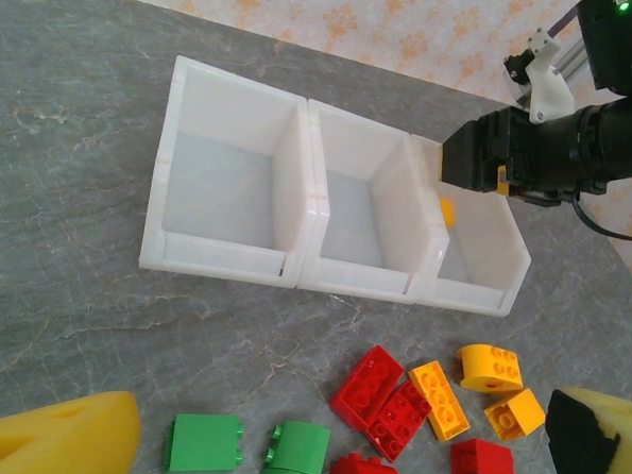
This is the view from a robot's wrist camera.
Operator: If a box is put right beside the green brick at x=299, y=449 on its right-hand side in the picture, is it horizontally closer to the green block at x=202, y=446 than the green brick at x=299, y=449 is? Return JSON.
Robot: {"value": "no"}
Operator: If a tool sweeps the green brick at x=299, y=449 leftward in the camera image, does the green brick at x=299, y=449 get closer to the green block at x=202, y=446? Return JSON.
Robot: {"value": "yes"}
